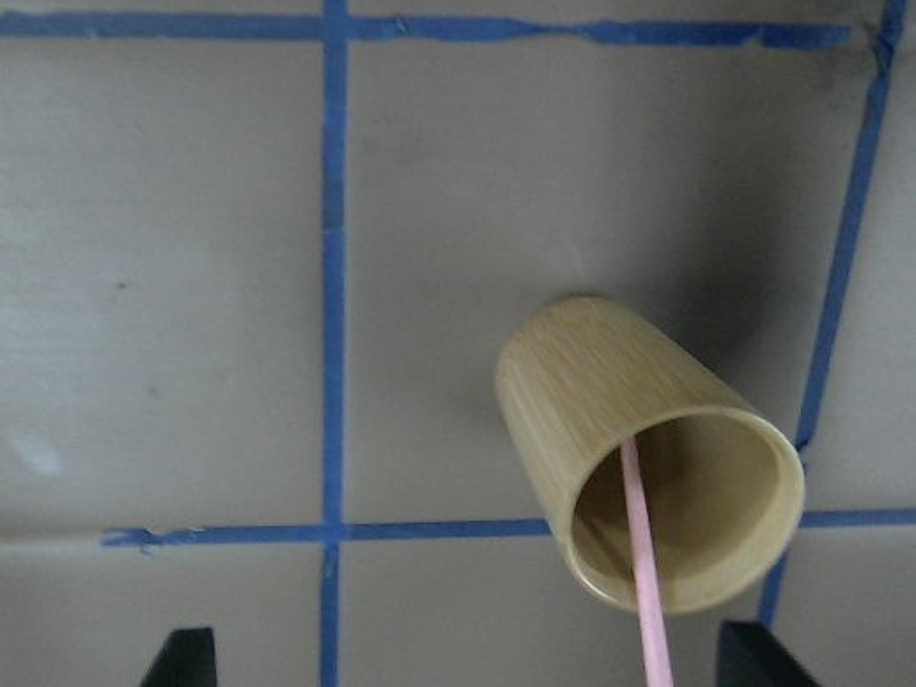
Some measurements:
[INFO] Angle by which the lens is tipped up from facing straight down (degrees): 21
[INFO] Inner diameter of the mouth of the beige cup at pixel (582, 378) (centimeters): 8
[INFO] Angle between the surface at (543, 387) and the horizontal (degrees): 90
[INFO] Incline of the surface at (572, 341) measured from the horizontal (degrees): 90
